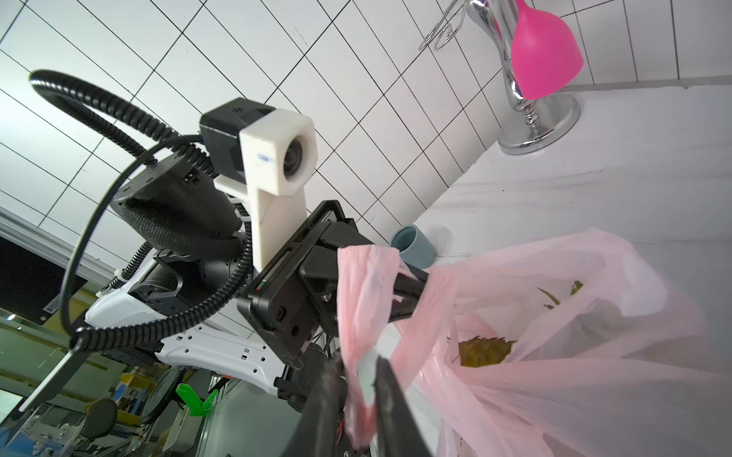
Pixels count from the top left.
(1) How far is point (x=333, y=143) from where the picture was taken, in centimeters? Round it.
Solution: 60 centimeters.
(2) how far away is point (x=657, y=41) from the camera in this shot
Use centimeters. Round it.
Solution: It's roughly 42 centimeters from the lens.
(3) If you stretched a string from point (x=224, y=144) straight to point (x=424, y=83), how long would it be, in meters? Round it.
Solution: approx 0.60 meters
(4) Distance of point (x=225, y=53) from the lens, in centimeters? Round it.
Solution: It's about 49 centimeters away.
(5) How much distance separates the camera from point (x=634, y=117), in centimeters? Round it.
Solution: 43 centimeters.
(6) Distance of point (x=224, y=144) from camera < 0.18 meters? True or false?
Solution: True.
